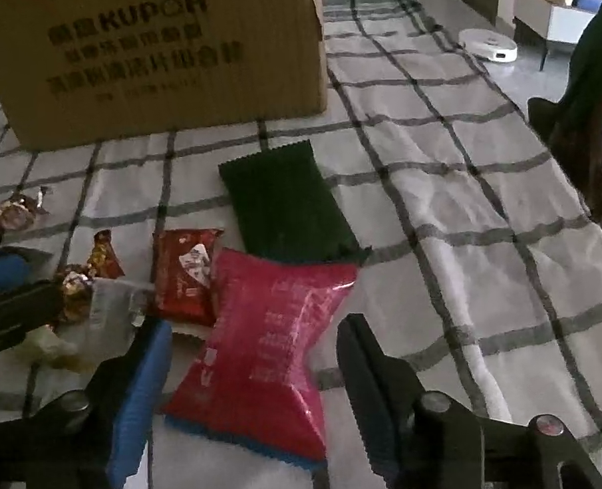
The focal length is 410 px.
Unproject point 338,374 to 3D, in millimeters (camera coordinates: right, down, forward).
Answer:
(14, 47, 145)

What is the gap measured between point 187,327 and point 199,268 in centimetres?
2.5

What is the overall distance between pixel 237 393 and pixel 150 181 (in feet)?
0.481

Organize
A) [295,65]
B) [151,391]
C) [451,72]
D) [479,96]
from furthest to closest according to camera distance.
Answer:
[451,72]
[479,96]
[295,65]
[151,391]

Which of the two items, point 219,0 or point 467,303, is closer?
point 467,303

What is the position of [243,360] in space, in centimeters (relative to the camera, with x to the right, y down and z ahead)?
(-1.8, 3.7, 12.6)

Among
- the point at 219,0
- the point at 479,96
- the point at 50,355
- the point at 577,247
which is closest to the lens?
the point at 50,355

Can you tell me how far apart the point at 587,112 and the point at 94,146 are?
1.324ft

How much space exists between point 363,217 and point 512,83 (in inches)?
75.29

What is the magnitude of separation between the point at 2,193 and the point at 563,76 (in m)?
2.330

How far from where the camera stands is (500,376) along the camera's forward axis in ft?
0.444

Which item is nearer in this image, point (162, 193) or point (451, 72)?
point (162, 193)

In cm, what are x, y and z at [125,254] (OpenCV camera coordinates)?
(-8.6, 0.6, 18.9)

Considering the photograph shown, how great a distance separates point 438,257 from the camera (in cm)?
16.6

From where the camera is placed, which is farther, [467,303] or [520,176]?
[520,176]

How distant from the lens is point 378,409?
0.082 m

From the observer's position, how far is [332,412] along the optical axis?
0.443ft

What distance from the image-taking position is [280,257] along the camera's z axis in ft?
0.561

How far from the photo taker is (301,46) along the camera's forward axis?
214 mm

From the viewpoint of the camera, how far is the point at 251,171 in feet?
0.695

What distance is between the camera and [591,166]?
261 millimetres

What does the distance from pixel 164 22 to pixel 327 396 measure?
20.3 cm

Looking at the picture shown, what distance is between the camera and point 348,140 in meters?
0.236
